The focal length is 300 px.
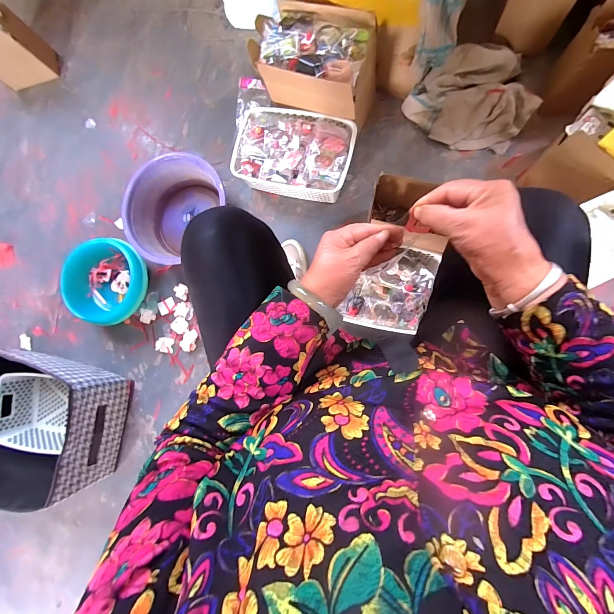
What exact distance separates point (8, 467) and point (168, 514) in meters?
1.020

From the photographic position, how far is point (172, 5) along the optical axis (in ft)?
3.110

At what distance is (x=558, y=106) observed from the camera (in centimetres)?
70.3

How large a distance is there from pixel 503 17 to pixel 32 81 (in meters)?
1.375

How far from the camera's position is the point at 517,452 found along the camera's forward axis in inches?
7.45

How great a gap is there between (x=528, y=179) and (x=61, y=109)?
140.6cm

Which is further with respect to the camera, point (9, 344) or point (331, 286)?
point (9, 344)

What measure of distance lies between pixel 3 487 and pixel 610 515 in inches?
48.90

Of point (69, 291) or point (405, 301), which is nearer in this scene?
point (405, 301)

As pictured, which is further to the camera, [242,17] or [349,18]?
[242,17]

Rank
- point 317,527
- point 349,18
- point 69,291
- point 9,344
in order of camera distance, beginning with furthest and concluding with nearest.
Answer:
1. point 9,344
2. point 69,291
3. point 349,18
4. point 317,527

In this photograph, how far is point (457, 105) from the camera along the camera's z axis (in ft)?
2.393

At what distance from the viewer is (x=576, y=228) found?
0.354 metres

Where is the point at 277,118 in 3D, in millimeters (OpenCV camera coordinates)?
(-77, -487, 768)

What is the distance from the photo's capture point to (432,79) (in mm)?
739

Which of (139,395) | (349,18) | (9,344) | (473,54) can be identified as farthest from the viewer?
(9,344)

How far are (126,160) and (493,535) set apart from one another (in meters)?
1.165

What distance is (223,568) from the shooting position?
6.50 inches

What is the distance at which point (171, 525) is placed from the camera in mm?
209

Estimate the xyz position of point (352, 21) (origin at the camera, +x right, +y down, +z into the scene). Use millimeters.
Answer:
(96, -605, 632)

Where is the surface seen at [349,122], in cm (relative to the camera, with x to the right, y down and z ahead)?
(10.4, -45.4, 73.7)

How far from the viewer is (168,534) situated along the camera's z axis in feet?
0.662

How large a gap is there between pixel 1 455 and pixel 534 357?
4.293 ft
